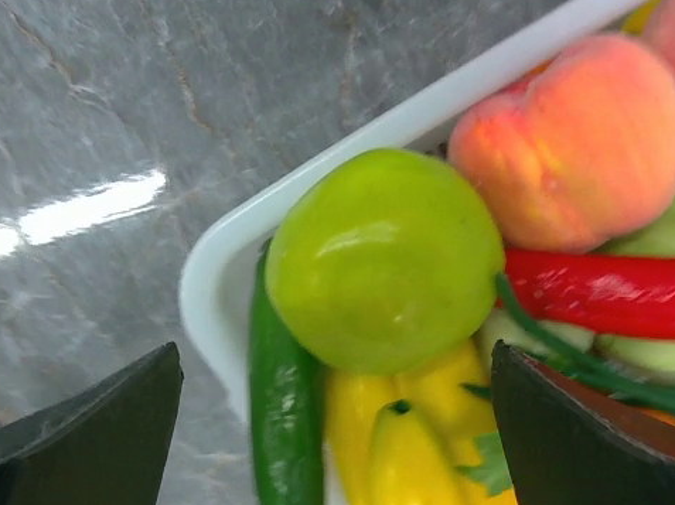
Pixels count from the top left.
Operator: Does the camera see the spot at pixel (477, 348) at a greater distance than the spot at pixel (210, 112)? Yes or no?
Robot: no
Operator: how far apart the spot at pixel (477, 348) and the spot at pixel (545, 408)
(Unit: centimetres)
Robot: 10.6 cm
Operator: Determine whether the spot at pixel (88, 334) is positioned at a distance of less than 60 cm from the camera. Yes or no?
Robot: yes
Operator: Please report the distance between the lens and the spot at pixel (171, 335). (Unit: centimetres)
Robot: 31.6 cm
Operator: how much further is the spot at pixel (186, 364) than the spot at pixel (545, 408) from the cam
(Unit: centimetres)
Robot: 21.4 cm
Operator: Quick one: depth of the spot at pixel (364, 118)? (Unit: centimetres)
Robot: 30.0 cm
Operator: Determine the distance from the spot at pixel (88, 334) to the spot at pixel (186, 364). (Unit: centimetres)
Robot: 5.6 cm
